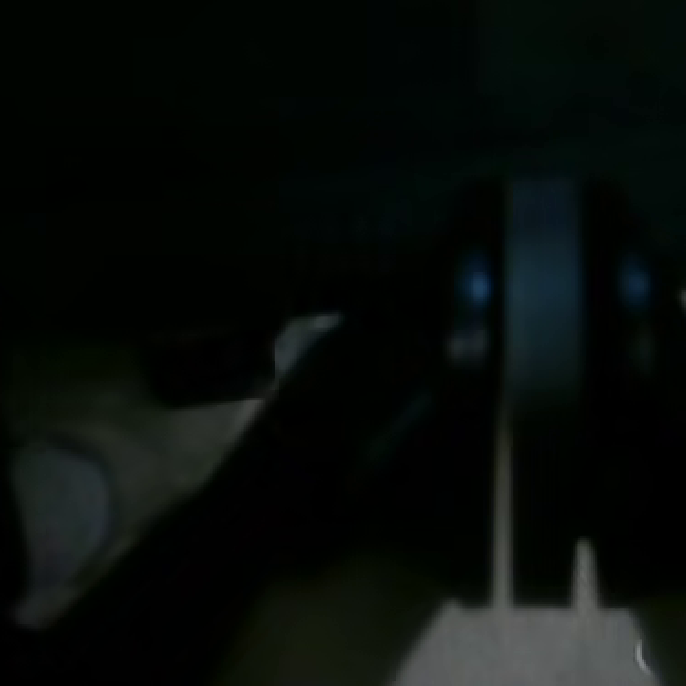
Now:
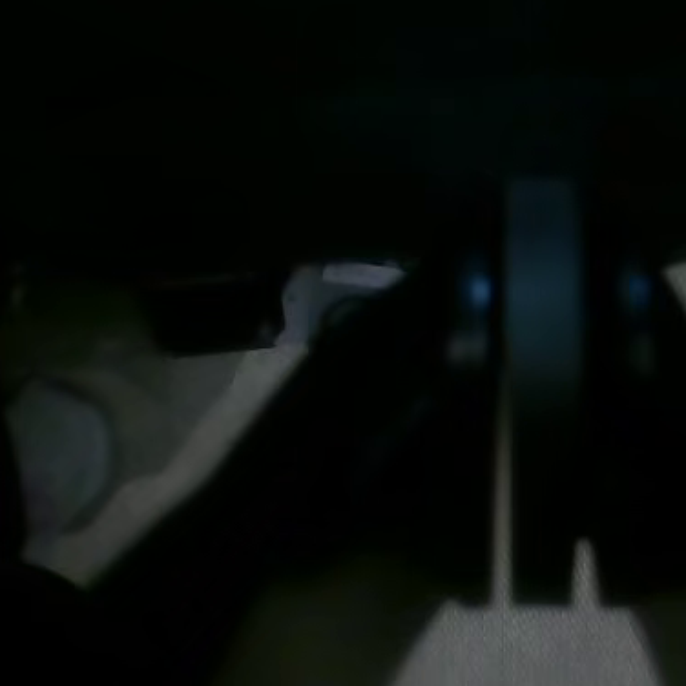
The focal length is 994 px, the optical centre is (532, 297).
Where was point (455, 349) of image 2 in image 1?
on the gripper
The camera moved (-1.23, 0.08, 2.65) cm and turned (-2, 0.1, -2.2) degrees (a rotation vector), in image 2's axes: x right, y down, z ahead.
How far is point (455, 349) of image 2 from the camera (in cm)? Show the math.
Match in image 1: it moves with the camera, so can't triangulate
Depth ≈ 8.6 cm
